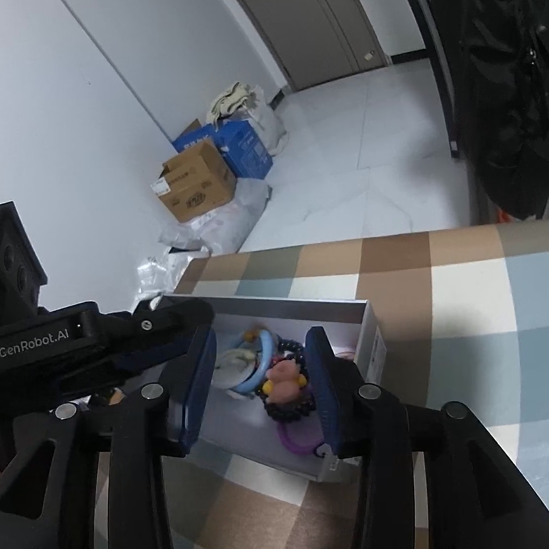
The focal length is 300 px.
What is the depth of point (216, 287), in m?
0.323
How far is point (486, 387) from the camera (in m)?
0.128
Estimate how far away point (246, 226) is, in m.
1.108
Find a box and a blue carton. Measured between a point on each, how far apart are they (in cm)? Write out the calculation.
Box: pixel (197, 181), depth ≈ 105.3 cm
Blue carton: pixel (237, 142), depth ≈ 121.5 cm
Offset across the image ≈ 25.3 cm
Depth offset = 121.5 - 105.3 = 16.2 cm
Total distance = sqrt(offset across the image^2 + depth offset^2) = sqrt(25.3^2 + 16.2^2) = 30.0 cm
